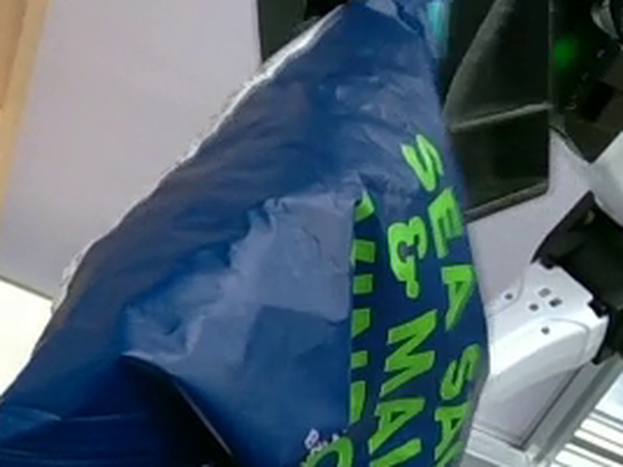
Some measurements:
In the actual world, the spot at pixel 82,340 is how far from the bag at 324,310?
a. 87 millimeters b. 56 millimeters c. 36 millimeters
c

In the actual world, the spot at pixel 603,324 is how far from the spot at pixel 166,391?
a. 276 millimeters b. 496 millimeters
b

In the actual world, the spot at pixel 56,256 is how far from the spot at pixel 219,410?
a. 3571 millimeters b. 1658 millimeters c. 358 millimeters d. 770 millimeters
d

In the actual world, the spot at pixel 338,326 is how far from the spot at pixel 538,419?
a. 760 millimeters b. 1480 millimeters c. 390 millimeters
a

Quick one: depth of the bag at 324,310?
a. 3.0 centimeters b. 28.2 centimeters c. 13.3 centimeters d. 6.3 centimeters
c

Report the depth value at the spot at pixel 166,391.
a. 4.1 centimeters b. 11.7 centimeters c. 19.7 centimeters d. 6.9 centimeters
b

